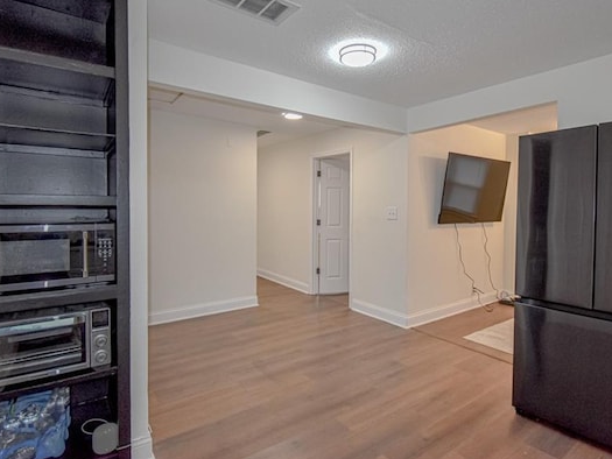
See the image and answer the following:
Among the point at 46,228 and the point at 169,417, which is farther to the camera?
the point at 169,417

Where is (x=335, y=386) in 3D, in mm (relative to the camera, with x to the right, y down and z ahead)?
(232, 1201, 2818)

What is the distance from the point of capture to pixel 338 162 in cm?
569

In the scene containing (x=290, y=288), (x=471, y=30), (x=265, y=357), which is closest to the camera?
(x=471, y=30)

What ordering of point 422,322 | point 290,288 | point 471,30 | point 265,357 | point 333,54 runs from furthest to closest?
point 290,288 > point 422,322 > point 265,357 > point 333,54 > point 471,30

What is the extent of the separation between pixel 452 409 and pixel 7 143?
3.08 meters

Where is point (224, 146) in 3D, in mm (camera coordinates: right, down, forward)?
(-1044, -1085, 4722)

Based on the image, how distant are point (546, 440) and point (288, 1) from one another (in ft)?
9.50

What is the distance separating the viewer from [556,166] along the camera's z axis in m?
2.15

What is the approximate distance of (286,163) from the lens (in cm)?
620

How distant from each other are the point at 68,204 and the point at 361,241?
3.49m

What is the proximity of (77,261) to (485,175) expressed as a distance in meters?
4.22

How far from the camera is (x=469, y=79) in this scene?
2939 millimetres

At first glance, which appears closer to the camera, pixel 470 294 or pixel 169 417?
pixel 169 417

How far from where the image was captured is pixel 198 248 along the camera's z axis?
463 cm

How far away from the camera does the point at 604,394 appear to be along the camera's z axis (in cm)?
197

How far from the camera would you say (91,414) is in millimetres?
2152

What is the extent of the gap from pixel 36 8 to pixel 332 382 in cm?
297

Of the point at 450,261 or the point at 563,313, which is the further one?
the point at 450,261

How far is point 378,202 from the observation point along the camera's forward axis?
14.6 ft

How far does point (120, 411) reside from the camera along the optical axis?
1865 mm

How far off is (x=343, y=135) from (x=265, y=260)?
3.02 metres

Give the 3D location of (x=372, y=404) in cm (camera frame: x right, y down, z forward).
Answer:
(47, 122, 255)
